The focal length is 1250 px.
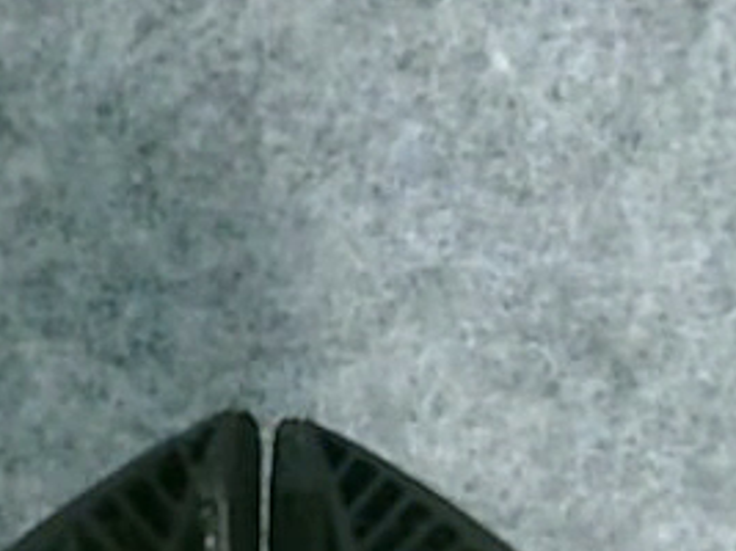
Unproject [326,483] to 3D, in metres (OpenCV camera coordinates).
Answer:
(-0.004, 0.019, 0.114)

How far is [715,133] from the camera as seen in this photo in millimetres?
131

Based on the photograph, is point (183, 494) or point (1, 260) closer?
point (183, 494)

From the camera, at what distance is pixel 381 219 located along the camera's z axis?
134 mm

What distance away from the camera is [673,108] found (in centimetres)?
13.1

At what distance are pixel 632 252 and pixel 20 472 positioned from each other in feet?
0.235

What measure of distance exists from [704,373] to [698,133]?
0.026 m

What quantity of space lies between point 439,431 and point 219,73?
0.046 metres

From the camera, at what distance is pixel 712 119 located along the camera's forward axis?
5.14 inches

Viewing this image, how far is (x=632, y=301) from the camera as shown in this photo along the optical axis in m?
0.133

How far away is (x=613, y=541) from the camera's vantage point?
137mm

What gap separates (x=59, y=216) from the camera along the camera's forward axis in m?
0.138

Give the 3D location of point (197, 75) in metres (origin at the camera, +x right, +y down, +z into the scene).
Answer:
(-0.018, -0.022, 0.134)

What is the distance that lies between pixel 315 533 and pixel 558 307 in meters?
0.038

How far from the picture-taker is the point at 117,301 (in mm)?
138

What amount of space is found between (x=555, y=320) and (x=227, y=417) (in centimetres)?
3.6

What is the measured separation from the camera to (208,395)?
0.138 metres

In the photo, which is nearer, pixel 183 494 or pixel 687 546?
pixel 183 494

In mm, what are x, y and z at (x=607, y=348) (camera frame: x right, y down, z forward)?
(26, 8, 134)

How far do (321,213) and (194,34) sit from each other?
0.024 metres
